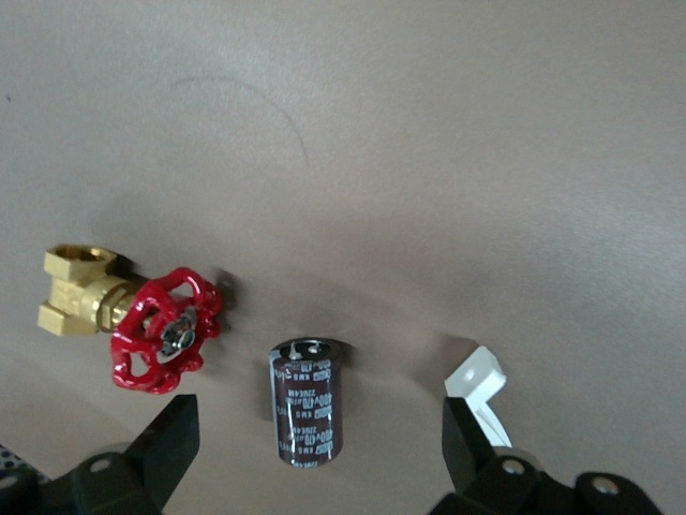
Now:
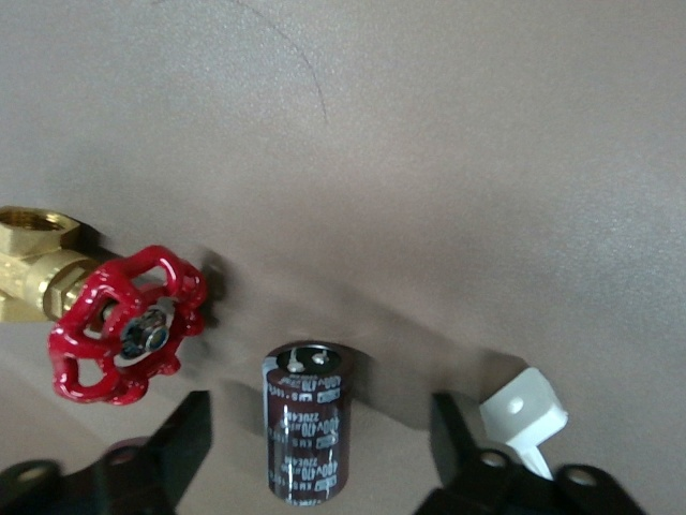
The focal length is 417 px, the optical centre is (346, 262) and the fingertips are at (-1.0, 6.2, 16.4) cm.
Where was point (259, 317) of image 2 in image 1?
[264, 320]
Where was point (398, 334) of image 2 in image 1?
[375, 327]
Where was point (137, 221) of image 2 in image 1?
[163, 250]
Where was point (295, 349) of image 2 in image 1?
[293, 344]
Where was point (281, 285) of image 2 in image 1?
[280, 294]
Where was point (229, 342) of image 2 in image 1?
[241, 342]
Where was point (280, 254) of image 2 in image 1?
[278, 269]
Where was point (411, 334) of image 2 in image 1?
[385, 326]
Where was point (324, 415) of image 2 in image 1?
[319, 391]
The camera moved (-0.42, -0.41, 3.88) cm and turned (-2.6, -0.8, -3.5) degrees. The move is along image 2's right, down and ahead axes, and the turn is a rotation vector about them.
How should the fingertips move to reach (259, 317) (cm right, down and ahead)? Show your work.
In image 1: (264, 320)
Lens distortion: small
Without the rotation = (264, 320) rotated by (2.6, 0.8, 3.5) degrees = (268, 296)
Disparity in y = 296 - 317 = -21 px
Pixels from centre = 296 - 262 = 34 px
Depth = (focal length * move down - pixels from centre * move ahead) / disparity = (417 * (-0.41) - 34 * 3.88) / (-21) = (-170.97 - 131.92) / (-21) = -302.89 / (-21) = 14.4 cm
Right of the camera = (x - centre x) * depth / focal length = (259 - 346) * 14.4 / 417 = -3.0 cm
Down from the camera = (y - centre y) * depth / focal length = (317 - 262) * 14.4 / 417 = 1.9 cm
Offset = (right, down, depth) - fingertips = (-3.0, 1.9, 14.4) - (-1.0, 6.2, 16.4) = (-2.0, -4.3, -2.0) cm
Is that point where the fingertips would close? no
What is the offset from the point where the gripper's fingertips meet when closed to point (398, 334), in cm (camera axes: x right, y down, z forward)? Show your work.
In image 1: (375, 327)
Lens distortion: small
Without the rotation = (375, 327) rotated by (2.6, 0.8, 3.5) degrees = (377, 310)
Disparity in y = 310 - 334 = -24 px
Pixels from centre = 310 - 262 = 48 px
Depth = (focal length * move down - pixels from centre * move ahead) / disparity = (417 * (-0.41) - 48 * 3.88) / (-24) = (-170.97 - 186.24) / (-24) = -357.21 / (-24) = 14.9 cm
Right of the camera = (x - centre x) * depth / focal length = (398 - 346) * 14.9 / 417 = 1.9 cm
Down from the camera = (y - centre y) * depth / focal length = (334 - 262) * 14.9 / 417 = 2.6 cm
Offset = (right, down, depth) - fingertips = (1.9, 2.6, 14.9) - (-1.0, 6.2, 16.4) = (2.9, -3.6, -1.5) cm
Is that point where the fingertips would close? no
